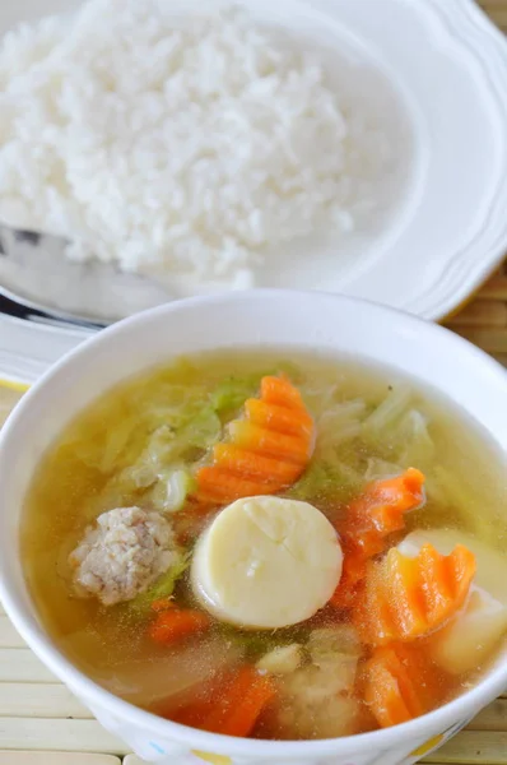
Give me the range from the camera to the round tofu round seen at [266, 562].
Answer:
roughly 11.4 inches
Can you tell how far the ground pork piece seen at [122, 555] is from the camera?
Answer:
roughly 11.6 inches
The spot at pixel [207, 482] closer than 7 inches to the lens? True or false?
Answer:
false
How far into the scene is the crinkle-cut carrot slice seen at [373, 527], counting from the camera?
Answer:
roughly 12.3 inches
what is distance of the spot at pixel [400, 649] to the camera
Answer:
roughly 11.5 inches
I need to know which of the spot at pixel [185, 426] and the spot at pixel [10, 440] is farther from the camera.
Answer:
the spot at pixel [185, 426]
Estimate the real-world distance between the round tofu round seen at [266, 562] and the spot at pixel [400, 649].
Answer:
roughly 1.4 inches
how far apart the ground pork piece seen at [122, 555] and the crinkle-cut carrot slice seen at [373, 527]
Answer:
roughly 2.4 inches
